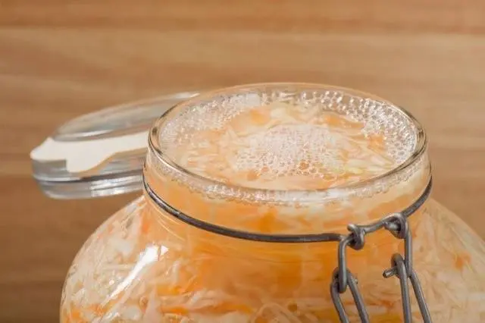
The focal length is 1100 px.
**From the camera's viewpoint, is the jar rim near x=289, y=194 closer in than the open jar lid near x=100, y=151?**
yes

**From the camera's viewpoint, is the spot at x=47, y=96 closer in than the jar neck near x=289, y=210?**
no

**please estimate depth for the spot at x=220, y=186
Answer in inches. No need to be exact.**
approximately 15 in

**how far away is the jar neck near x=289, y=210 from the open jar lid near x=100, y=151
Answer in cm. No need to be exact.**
approximately 13 cm

